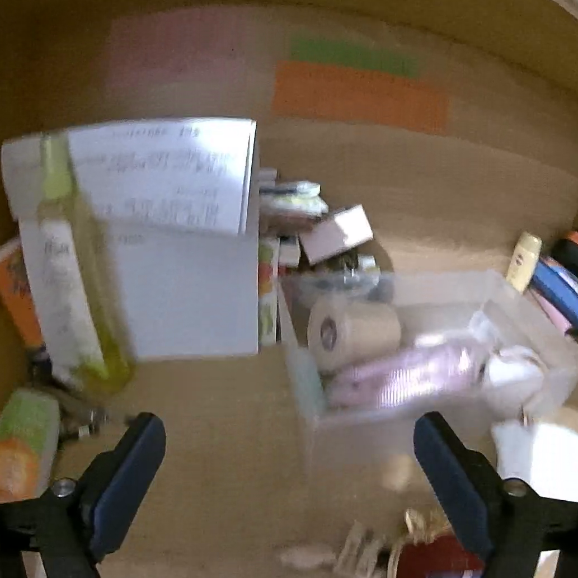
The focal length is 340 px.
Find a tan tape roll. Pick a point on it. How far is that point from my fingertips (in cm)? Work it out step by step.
Where the fingertips would meet: pixel (289, 412), depth ≈ 13.1 cm
Tan tape roll: pixel (347, 331), depth ≈ 27.6 cm
Ahead = object depth − fingertip depth = 27.6 − 13.1 = 14.5 cm
Right of the fingertips ≈ 4.7 cm
Down from the fingertips ≈ -2.8 cm
Distance = √(ahead² + right² + down²) = √(14.5² + 4.7² + (-2.8)²) = 15.5 cm
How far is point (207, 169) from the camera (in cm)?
18.8
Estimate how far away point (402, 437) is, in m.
0.218
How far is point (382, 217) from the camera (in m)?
0.404
